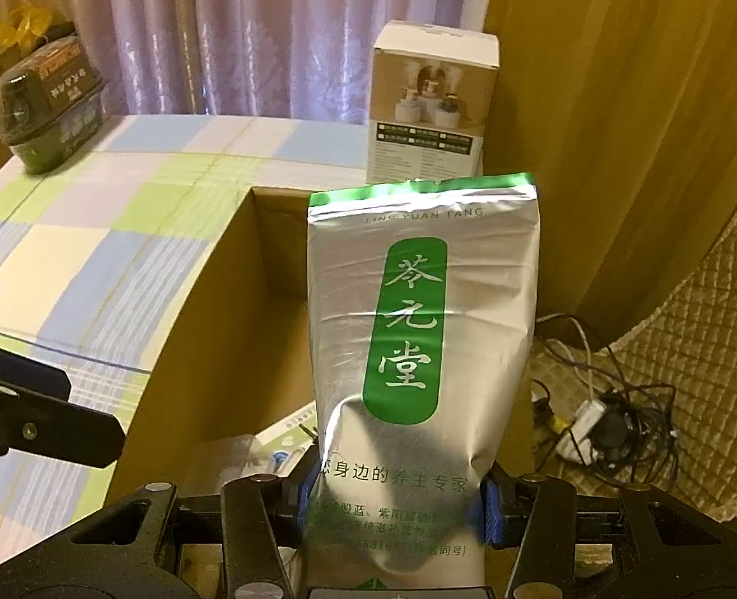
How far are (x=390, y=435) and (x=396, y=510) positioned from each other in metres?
0.017

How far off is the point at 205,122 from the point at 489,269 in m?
0.682

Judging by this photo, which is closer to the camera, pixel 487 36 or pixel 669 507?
pixel 669 507

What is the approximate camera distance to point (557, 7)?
0.486 metres

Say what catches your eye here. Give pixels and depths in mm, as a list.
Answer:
- green label (425,349): 111 mm
- dark green container (49,107): 534 mm

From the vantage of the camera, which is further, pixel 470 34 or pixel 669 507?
pixel 470 34

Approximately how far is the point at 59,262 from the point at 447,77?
47.7 cm

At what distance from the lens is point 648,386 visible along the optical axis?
2.174 feet

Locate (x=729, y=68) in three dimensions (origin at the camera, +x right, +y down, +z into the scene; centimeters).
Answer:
(48.9, -34.1, 46.6)

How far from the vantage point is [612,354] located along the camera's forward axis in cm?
81.6

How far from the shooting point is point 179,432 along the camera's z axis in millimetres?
276

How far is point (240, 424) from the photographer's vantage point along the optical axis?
14.17 inches

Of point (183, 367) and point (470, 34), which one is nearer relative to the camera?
point (183, 367)

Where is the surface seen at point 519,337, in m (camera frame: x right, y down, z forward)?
(0.037, 0.009, 0.114)

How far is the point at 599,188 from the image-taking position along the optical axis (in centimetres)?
67.1

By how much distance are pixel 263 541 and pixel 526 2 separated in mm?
627

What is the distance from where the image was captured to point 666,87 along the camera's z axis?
522mm

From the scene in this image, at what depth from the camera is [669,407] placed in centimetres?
62.5
